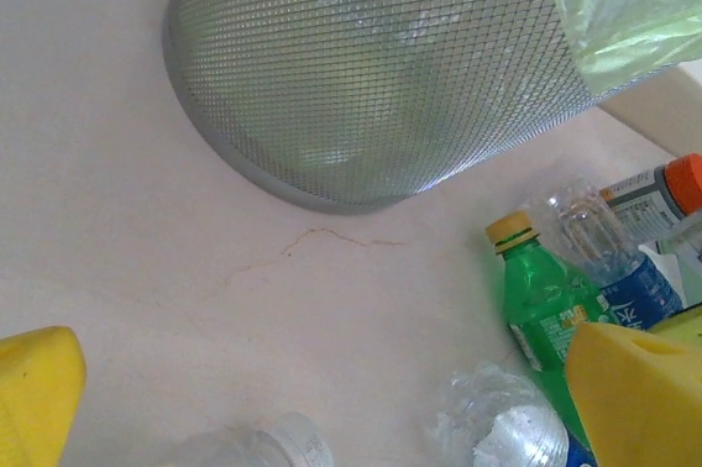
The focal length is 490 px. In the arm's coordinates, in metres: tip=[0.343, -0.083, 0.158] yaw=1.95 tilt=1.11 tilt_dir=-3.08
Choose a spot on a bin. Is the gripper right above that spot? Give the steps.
Bin: at (389, 36)
Spot straight below the gripper: (135, 417)
Gap right in the image ≈ 0.031 m
Gap up in the image ≈ 0.110 m
Image right, in the arm's axes = (cos(yaw), sin(yaw)) = (cos(1.95), sin(1.95)) = (-0.370, 0.929)
Image up, in the arm's axes = (-sin(yaw), cos(yaw)) = (-0.929, -0.370)
Move = gap right * image right + gap up * image up = 0.031 * (-0.370, 0.929) + 0.110 * (-0.929, -0.370) = (-0.114, -0.012) m
Goal = tip + move = (0.343, -0.083) + (-0.114, -0.012) = (0.229, -0.095) m
Distance to move = sqrt((-0.114)^2 + (-0.012)^2) = 0.115 m
Lined up (within 0.02 m)? 0.115 >= 0.02, so no
